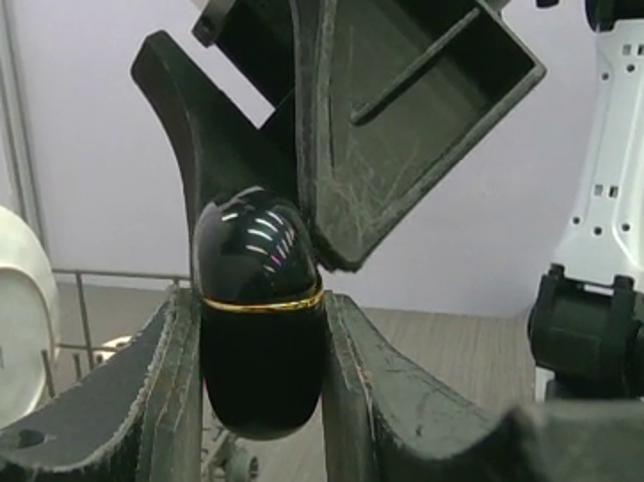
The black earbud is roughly 22 millimetres across.
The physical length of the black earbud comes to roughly 48 millimetres.
